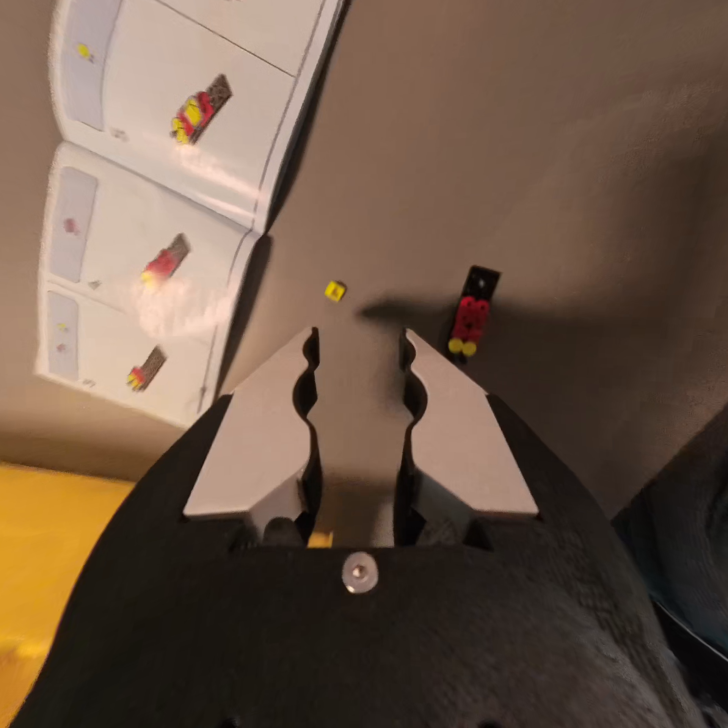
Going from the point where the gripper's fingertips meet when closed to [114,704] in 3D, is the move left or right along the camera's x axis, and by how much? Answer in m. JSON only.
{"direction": "left", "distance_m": 0.031}

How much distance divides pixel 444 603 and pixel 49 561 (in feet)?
0.646

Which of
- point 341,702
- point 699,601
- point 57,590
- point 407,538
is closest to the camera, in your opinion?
point 341,702

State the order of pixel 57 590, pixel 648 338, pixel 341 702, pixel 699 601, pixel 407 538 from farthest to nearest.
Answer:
1. pixel 699 601
2. pixel 407 538
3. pixel 648 338
4. pixel 57 590
5. pixel 341 702

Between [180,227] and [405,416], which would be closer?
[180,227]

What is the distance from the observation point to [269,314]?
17.9cm

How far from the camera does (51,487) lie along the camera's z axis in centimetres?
19.4

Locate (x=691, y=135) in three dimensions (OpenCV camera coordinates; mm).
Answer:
(165, -115, 154)

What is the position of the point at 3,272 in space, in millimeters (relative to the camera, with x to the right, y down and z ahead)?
(-202, -52, 171)

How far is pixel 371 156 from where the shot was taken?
15.6 cm

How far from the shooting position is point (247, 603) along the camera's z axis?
46mm

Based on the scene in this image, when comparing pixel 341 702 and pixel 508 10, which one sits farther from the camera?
pixel 508 10

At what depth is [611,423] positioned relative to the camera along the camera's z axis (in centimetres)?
20.0

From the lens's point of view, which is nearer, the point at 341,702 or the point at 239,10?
the point at 341,702

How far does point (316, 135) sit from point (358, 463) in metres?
0.192

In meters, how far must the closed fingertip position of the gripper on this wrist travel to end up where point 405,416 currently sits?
0.073

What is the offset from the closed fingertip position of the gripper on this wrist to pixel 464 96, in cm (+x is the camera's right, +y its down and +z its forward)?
(4.9, -11.6, -0.3)

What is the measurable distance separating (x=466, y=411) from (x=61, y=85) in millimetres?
222

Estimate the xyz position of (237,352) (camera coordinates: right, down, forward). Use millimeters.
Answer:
(-77, -7, 186)

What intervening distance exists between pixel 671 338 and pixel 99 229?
1.077ft

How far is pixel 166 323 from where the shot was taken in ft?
0.564

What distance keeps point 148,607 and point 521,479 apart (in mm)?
74

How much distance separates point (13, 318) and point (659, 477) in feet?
1.512

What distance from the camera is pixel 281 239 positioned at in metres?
0.168

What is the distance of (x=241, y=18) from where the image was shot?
0.135 meters

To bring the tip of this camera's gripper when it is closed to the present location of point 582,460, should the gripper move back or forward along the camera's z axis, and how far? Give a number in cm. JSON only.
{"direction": "forward", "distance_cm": 5.6}

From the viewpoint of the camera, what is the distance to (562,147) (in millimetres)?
156
